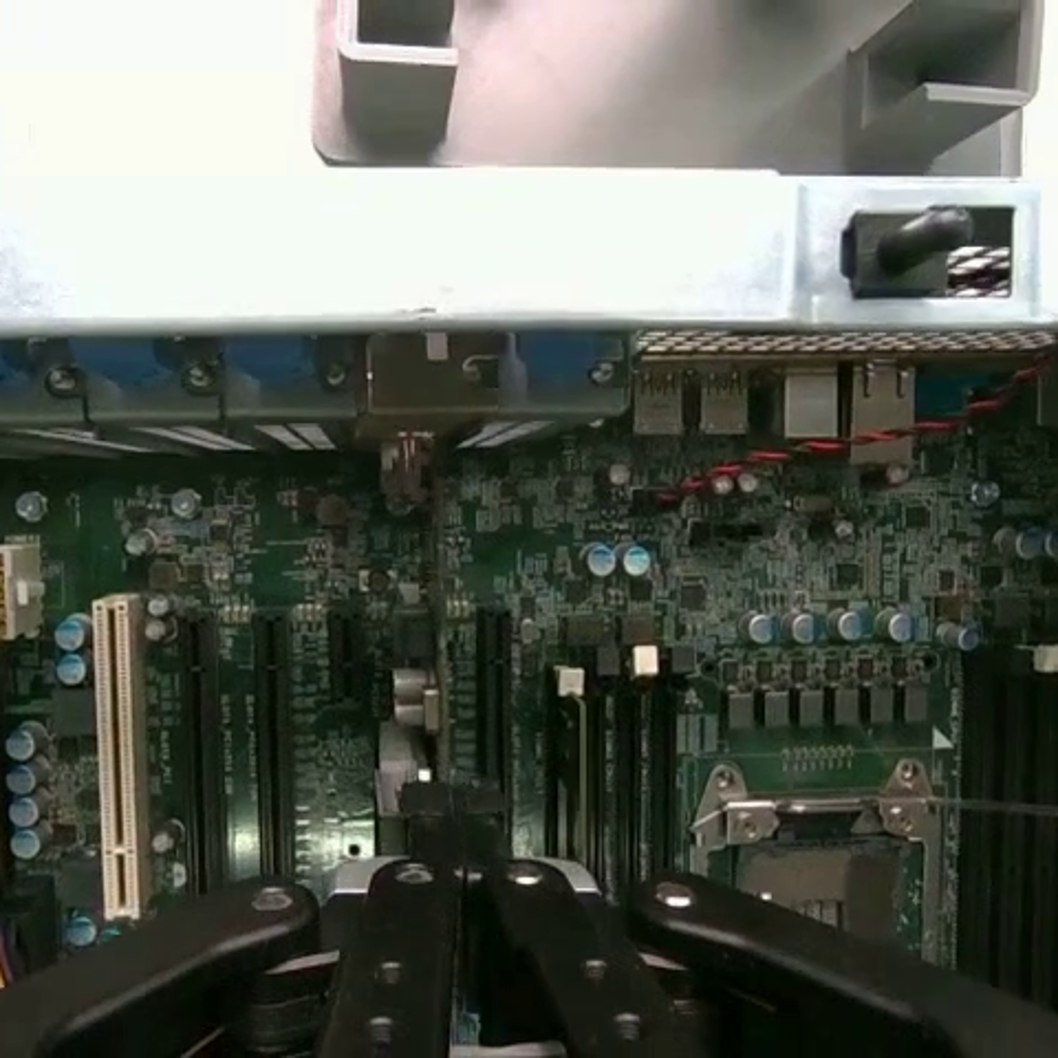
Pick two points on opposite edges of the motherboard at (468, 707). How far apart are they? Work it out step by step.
Real size ~ 27.3 cm
Opposite edges: (9, 732), (962, 682)
Size in pixels = sqrt((962 - 9)**2 + (732 - 682)**2) = 954 px
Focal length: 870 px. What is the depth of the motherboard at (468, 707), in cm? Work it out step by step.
Distance = focal length * real size / size in pixels = 870 * 27.3 / 954 = 24.9 cm
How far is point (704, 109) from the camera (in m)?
0.258
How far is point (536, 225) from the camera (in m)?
0.092
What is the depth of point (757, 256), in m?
0.093
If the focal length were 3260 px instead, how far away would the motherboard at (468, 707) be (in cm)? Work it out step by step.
Distance = focal length * real size / size in pixels = 3260 * 27.3 / 954 = 93.3 cm
